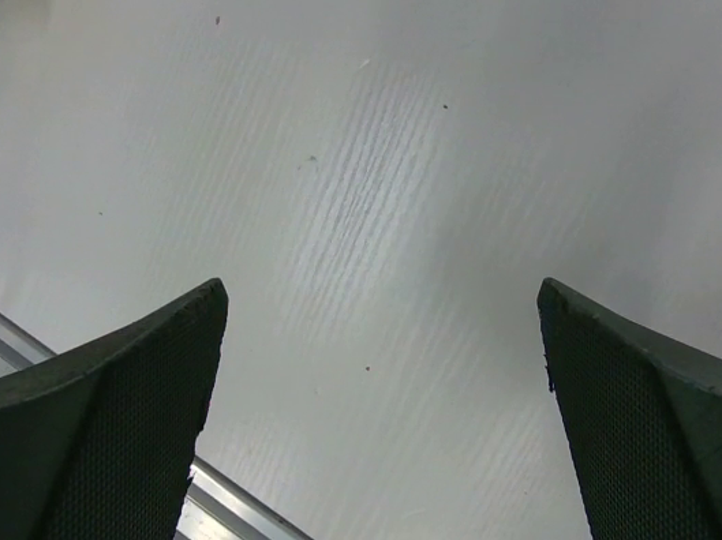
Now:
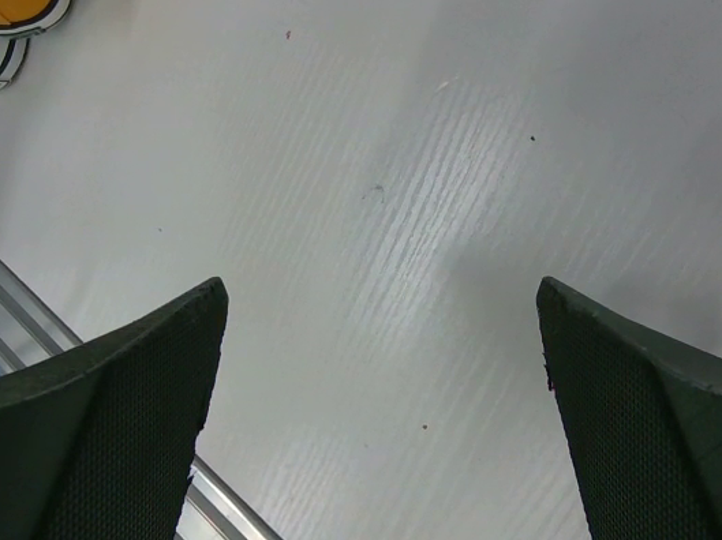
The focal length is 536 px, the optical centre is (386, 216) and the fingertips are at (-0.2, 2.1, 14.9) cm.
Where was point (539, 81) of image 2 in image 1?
[448, 56]
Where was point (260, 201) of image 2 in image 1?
[200, 179]
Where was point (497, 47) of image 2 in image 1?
[410, 28]
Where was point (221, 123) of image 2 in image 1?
[155, 107]
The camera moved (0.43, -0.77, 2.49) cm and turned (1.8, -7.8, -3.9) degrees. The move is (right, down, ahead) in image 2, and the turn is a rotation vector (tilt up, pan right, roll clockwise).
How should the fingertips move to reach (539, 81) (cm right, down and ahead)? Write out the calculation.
Same point in image 1: (448, 56)
Lens distortion: small
Without the rotation = (448, 56) rotated by (-1.8, 7.8, 3.9) degrees = (533, 77)
Shift in x = 533 - 539 = -6 px, too small to triangulate
Depth: about 19.2 cm
Right of the camera = (x - centre x) * depth / focal length = (539 - 386) * 19.2 / 536 = 5.5 cm
Down from the camera = (y - centre y) * depth / focal length = (81 - 216) * 19.2 / 536 = -4.8 cm
From the fingertips = (right, down, depth) - fingertips = (5.5, -4.8, 19.2) - (-0.2, 2.1, 14.9) = (5.7, -6.9, 4.3) cm
Between the fingers? no
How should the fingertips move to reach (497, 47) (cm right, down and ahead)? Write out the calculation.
Same point in image 1: (410, 28)
Lens distortion: small
Without the rotation = (410, 28) rotated by (-1.8, 7.8, 3.9) degrees = (496, 48)
Shift in x = 496 - 497 = -1 px, too small to triangulate
Depth: about 19.8 cm
Right of the camera = (x - centre x) * depth / focal length = (497 - 386) * 19.8 / 536 = 4.1 cm
Down from the camera = (y - centre y) * depth / focal length = (47 - 216) * 19.8 / 536 = -6.2 cm
From the fingertips = (right, down, depth) - fingertips = (4.1, -6.2, 19.8) - (-0.2, 2.1, 14.9) = (4.3, -8.3, 4.9) cm
Between the fingers? no
